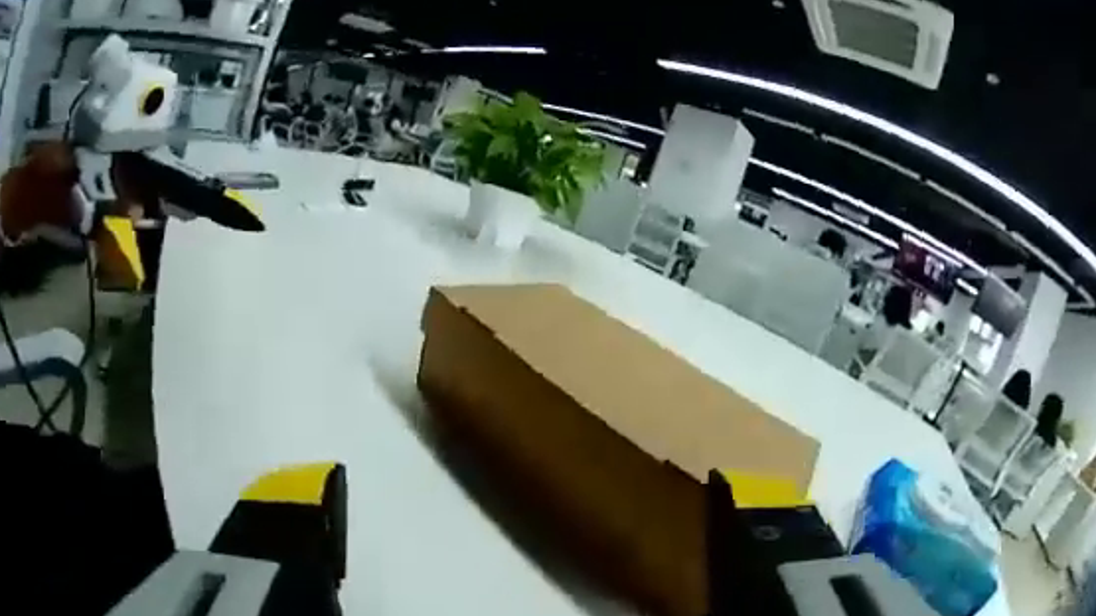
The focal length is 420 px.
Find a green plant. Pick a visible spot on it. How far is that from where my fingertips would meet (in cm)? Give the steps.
Where the fingertips would meet: at (545, 456), depth ≈ 12.8 cm
Green plant: at (516, 149), depth ≈ 78.5 cm
Forward = object depth − fingertip depth = 78.5 − 12.8 = 65.7 cm
Right of the fingertips ≈ -0.1 cm
Down from the fingertips ≈ -32.6 cm
Straight-line distance = √(forward² + right² + down²) = √(65.7² + (-0.1)² + (-32.6)²) = 73.3 cm
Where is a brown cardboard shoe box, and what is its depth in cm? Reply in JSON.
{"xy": [591, 425], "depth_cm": 21.8}
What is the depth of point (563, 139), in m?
0.809
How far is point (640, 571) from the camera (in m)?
0.189
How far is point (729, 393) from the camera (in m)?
0.291
